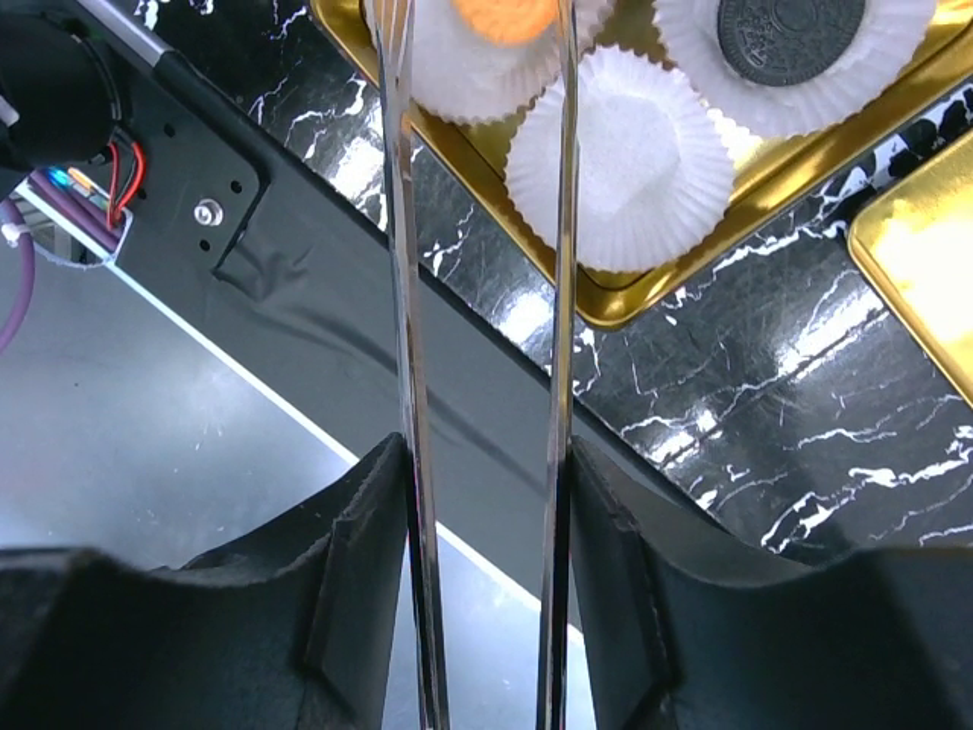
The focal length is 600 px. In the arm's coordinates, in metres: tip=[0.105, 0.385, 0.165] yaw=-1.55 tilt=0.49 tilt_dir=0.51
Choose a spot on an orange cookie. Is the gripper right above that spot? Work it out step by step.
Orange cookie: at (508, 26)
Spot straight below the gripper: (567, 278)
Offset right in the image ~ -0.024 m
Offset up in the image ~ 0.104 m
Image right, in the arm's axes = (cos(yaw), sin(yaw)) = (cos(-1.55), sin(-1.55)) = (0.021, -1.000)
Image up, in the arm's axes = (-sin(yaw), cos(yaw)) = (1.000, 0.021)
Move = offset right * image right + offset up * image up = -0.024 * (0.021, -1.000) + 0.104 * (1.000, 0.021) = (0.103, 0.026) m
Goal = tip + move = (0.105, 0.385) + (0.103, 0.026) = (0.208, 0.411) m
Length of the move = sqrt(0.103**2 + 0.026**2) = 0.106 m
Lined up (within 0.02 m)? 0.106 >= 0.02, so no
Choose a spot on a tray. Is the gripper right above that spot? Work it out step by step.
Tray: at (779, 171)
Spot straight below the gripper: (567, 278)
Offset right in the image ~ 0.082 m
Offset up in the image ~ 0.052 m
Image right, in the arm's axes = (cos(yaw), sin(yaw)) = (cos(-1.55), sin(-1.55)) = (0.021, -1.000)
Image up, in the arm's axes = (-sin(yaw), cos(yaw)) = (1.000, 0.021)
Move = offset right * image right + offset up * image up = 0.082 * (0.021, -1.000) + 0.052 * (1.000, 0.021) = (0.054, -0.081) m
Goal = tip + move = (0.105, 0.385) + (0.054, -0.081) = (0.159, 0.304) m
Length of the move = sqrt(0.054**2 + (-0.081)**2) = 0.097 m
Lined up (within 0.02 m)? 0.097 >= 0.02, so no
